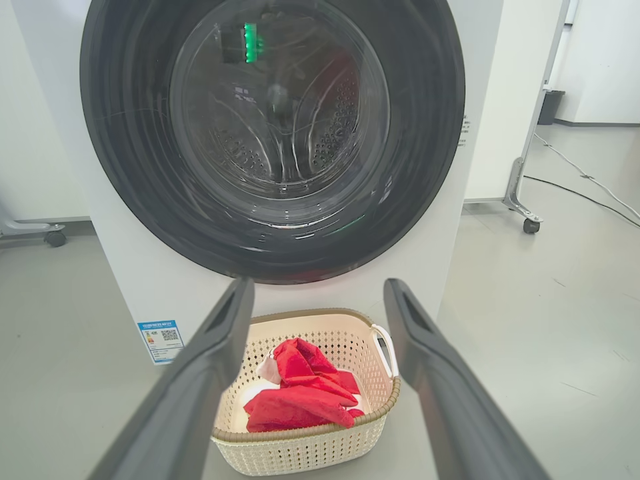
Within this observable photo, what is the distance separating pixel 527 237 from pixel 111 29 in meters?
1.210

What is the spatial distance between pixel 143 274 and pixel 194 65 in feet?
1.049

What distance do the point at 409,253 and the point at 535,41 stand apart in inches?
34.28

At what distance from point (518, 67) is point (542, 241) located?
0.560m

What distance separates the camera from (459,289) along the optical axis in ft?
2.797

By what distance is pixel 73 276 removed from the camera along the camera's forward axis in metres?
0.927

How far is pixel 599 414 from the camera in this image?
0.543 metres

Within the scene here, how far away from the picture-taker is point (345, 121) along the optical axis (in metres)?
0.474

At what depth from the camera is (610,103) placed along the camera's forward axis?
9.080 ft

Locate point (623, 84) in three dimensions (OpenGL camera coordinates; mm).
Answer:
(2629, 1349, -2677)

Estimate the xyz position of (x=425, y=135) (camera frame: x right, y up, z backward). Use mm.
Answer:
(139, 137, -430)

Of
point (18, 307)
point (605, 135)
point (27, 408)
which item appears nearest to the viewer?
point (27, 408)

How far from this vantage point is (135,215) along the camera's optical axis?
442 mm

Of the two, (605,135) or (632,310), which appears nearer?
(632,310)

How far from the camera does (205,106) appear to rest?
0.443 metres

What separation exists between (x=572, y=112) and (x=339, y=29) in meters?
3.431

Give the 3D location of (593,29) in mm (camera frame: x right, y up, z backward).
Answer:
(2241, 1731, -2521)

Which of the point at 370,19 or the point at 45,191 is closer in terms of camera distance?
the point at 370,19

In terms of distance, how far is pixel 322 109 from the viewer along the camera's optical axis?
1.535 feet

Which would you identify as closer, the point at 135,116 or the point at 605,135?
the point at 135,116

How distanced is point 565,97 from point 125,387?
379.0 cm

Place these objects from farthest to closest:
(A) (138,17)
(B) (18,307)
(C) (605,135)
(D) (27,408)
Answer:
(C) (605,135)
(B) (18,307)
(D) (27,408)
(A) (138,17)

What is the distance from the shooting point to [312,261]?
1.644 feet
